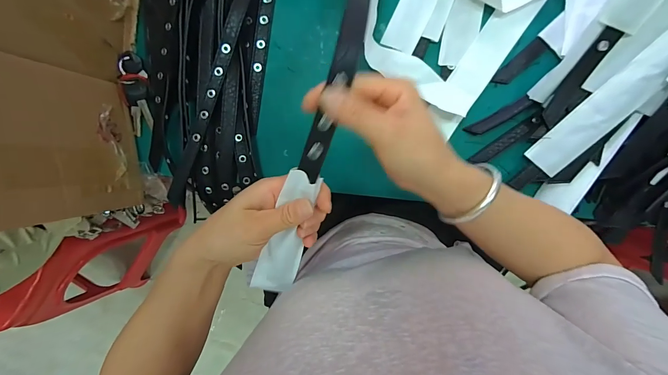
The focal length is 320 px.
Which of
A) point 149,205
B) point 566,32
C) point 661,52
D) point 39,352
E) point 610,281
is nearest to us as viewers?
point 610,281

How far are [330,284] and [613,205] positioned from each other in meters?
0.38

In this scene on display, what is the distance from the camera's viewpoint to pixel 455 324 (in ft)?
0.79

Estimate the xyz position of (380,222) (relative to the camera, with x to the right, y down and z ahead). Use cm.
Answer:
(7.1, 5.4, 48.9)

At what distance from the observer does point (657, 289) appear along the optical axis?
1.16m

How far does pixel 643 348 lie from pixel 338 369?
0.690ft

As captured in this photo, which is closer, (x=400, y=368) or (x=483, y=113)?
(x=400, y=368)

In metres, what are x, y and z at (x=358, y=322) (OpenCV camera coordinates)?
(0.020, 0.110, 0.260)

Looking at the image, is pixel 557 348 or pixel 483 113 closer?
pixel 557 348

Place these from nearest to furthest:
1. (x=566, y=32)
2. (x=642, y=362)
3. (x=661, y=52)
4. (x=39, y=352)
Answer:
1. (x=642, y=362)
2. (x=661, y=52)
3. (x=566, y=32)
4. (x=39, y=352)

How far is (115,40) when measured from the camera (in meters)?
0.41

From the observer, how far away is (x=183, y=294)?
0.30 meters

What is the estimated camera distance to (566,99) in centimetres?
37.5

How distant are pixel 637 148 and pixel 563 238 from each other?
0.17 meters

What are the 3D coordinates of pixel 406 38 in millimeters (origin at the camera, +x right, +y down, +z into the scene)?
(93, -192, 406)

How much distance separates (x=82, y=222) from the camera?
454 millimetres

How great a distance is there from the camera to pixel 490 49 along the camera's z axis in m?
0.40

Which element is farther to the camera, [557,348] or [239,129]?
[239,129]

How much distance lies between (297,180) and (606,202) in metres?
0.40

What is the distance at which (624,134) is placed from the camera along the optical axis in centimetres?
36.3

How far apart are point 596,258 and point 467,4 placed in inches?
12.69

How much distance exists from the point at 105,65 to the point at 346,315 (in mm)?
418

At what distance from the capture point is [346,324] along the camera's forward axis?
0.849ft
